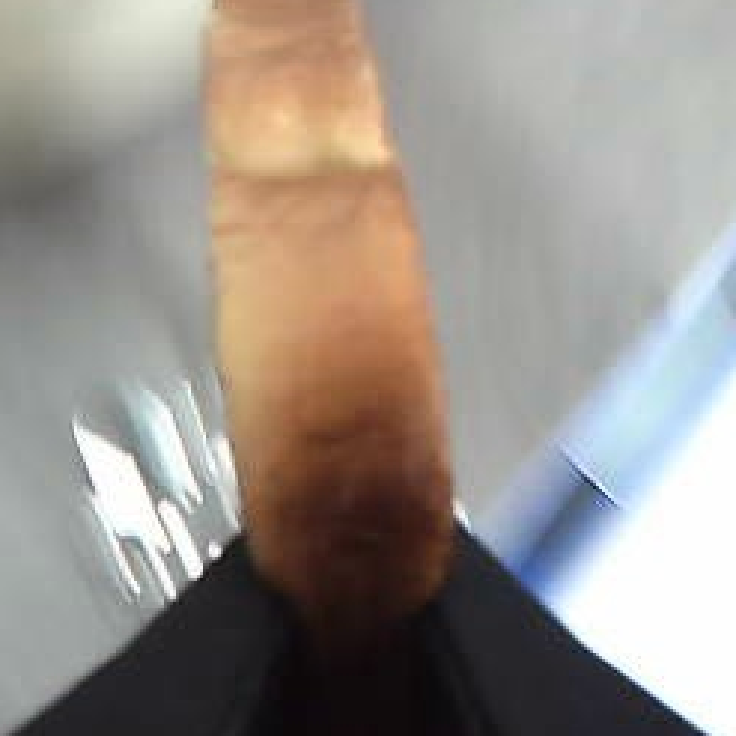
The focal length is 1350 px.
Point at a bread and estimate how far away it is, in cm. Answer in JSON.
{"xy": [326, 344], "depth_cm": 9.8}
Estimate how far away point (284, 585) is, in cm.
10.5
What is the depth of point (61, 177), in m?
0.42
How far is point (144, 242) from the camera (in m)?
0.44
